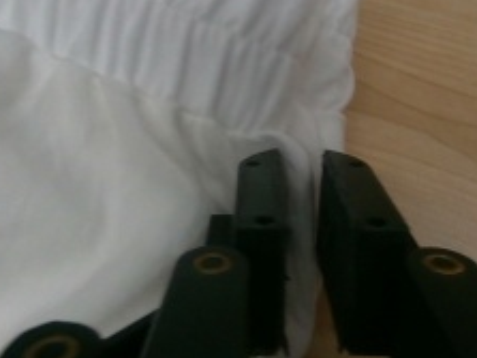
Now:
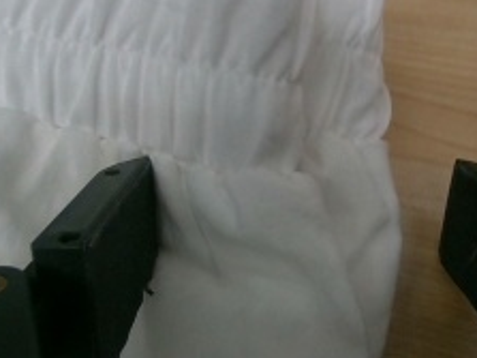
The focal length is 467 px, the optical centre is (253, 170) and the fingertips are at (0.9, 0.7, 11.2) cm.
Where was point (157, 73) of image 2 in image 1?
[170, 23]
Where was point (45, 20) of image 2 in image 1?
out of view
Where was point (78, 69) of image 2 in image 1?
[83, 2]
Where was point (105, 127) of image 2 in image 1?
[102, 64]
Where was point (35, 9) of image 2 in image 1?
out of view
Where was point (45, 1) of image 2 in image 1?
out of view
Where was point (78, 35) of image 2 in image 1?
out of view
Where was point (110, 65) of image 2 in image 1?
[117, 3]
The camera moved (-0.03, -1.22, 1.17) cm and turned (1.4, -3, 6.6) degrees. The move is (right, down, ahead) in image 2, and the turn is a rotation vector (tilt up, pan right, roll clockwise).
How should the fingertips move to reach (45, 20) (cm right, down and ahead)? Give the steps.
Match in image 1: out of view, so can't triangulate
Depth by eye ≈ 12.3 cm
Right of the camera = (x - centre x) · depth / focal length = (45 - 253) · 12.3 / 467 = -5.5 cm
Down from the camera = (y - centre y) · depth / focal length = (20 - 170) · 12.3 / 467 = -4.0 cm
From the fingertips = (right, down, depth) - fingertips = (-5.5, -4.0, 12.3) - (0.9, 0.7, 11.2) = (-6.4, -4.7, 1.1) cm
Between the fingers? no
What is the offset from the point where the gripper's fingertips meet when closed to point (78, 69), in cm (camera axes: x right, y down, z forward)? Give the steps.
Match in image 1: (83, 2)
Lens distortion: small
Without the rotation = (83, 2) rotated by (-1.4, 3, -6.6) degrees = (94, 36)
Shift in y = 36 - 69 = -33 px
Pixels from centre = 36 - 170 = -134 px
Depth = (focal length · move down - pixels from centre · move ahead) / shift = (467 · (-1.22) - (-134) · 1.17) / (-33) = (-569.74 - (-156.78)) / (-33) = -412.96 / (-33) = 12.5 cm
Right of the camera = (x - centre x) · depth / focal length = (78 - 253) · 12.5 / 467 = -4.7 cm
Down from the camera = (y - centre y) · depth / focal length = (69 - 170) · 12.5 / 467 = -2.7 cm
From the fingertips = (right, down, depth) - fingertips = (-4.7, -2.7, 12.5) - (0.9, 0.7, 11.2) = (-5.6, -3.4, 1.3) cm
Between the fingers? no
